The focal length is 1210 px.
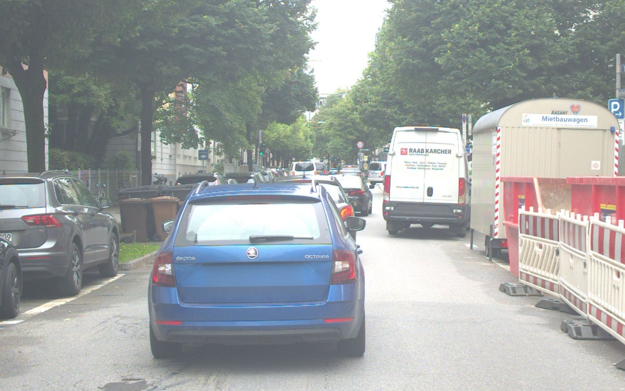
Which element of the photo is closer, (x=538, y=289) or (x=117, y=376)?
(x=117, y=376)

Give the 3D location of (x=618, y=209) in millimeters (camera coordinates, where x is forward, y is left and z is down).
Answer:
(11677, -2956, 132)

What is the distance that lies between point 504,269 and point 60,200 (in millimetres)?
7691

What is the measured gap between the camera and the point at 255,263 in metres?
8.75

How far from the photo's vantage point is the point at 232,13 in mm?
30179

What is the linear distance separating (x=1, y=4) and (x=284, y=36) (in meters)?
13.7

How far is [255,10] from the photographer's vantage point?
99.2 feet

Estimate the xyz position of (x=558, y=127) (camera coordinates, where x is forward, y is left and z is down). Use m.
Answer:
(21.04, -4.29, -1.18)

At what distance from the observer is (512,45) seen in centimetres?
3273

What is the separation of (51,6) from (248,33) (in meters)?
10.3

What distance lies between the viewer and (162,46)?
30237 millimetres

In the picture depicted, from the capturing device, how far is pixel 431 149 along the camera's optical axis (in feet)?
93.9

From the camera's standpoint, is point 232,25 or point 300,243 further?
point 232,25

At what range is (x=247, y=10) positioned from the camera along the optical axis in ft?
99.2

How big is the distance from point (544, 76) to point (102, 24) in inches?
583

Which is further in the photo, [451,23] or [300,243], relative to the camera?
[451,23]

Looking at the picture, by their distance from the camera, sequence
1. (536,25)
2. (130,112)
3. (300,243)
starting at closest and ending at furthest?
1. (300,243)
2. (536,25)
3. (130,112)

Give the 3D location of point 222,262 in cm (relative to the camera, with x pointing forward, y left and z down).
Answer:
(878, 66, 49)

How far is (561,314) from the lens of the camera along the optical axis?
13.4m

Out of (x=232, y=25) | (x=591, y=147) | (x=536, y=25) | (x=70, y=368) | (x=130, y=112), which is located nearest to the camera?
(x=70, y=368)

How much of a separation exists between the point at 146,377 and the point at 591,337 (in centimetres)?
435

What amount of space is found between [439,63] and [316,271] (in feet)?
87.6

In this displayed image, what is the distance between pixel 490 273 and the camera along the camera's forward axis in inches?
743
